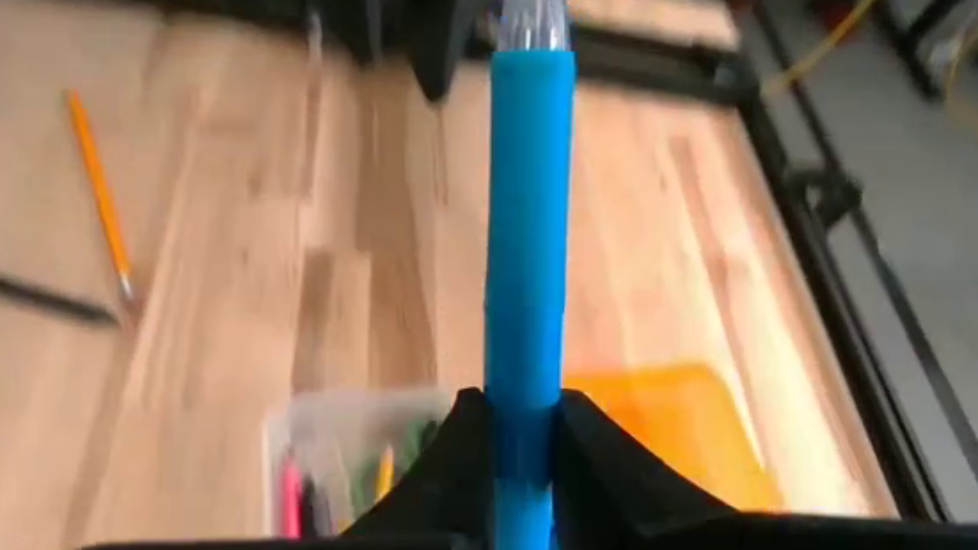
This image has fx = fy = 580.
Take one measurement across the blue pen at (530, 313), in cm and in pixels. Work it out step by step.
Actual size: about 1.3 cm
Opposite edges: (487, 312), (562, 314)
Size in the image = sqrt((562 - 487)^2 + (314 - 312)^2) = 75 px
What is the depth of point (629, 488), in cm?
6.6
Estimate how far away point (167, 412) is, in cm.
31.2
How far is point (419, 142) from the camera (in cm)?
45.8
